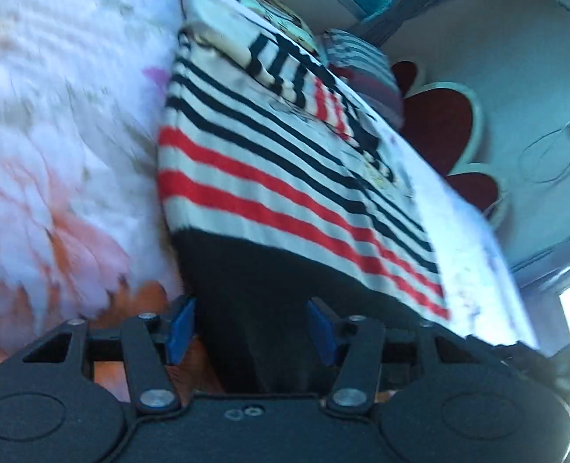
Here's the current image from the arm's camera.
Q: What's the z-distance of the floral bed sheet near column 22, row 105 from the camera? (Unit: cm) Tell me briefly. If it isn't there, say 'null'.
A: About 10 cm from the camera.
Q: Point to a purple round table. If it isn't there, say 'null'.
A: null
